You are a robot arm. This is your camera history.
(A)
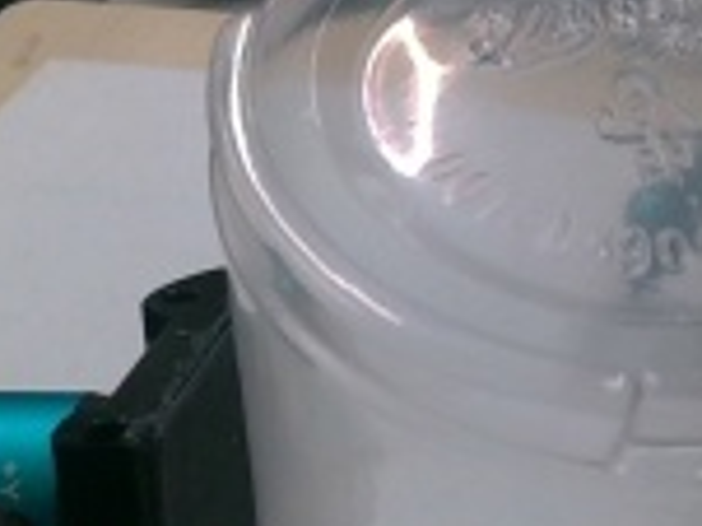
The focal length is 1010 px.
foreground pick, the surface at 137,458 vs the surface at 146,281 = the surface at 137,458
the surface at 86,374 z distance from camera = 406 mm
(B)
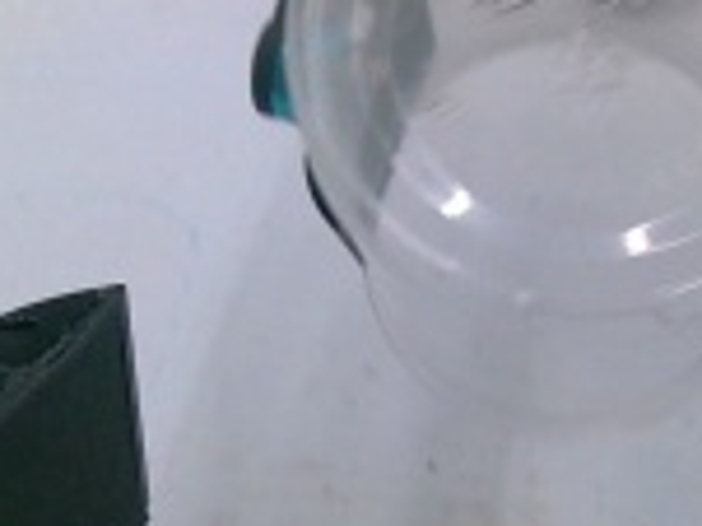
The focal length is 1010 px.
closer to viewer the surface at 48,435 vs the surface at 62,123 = the surface at 48,435
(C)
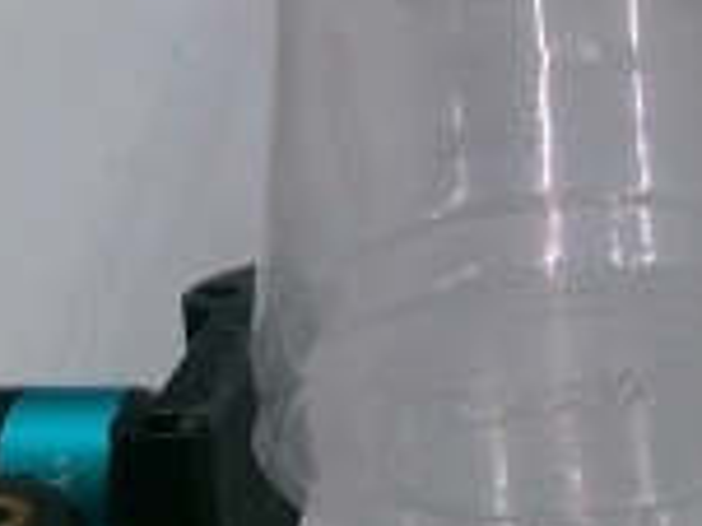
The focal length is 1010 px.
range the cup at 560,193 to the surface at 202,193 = 281 mm
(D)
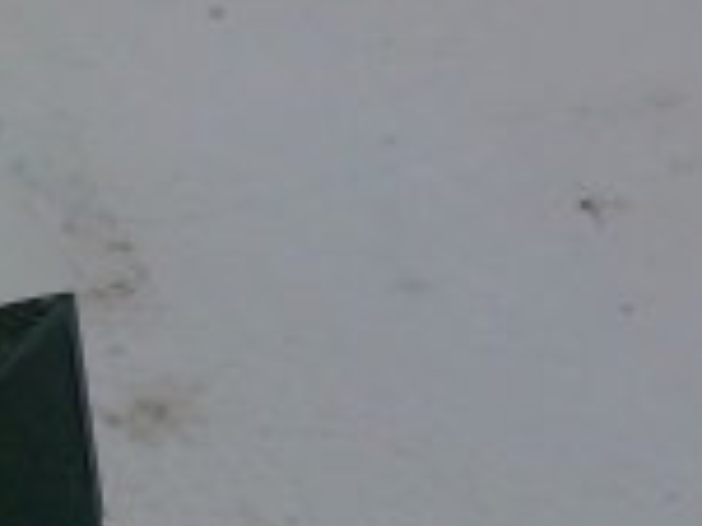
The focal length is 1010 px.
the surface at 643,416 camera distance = 190 mm
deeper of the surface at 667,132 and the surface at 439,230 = the surface at 667,132
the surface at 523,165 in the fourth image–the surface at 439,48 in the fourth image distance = 79 mm
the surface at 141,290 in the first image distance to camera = 446 mm
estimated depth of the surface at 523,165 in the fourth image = 273 mm
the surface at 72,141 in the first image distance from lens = 540 mm
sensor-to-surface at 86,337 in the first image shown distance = 423 mm
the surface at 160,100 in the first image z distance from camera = 573 mm
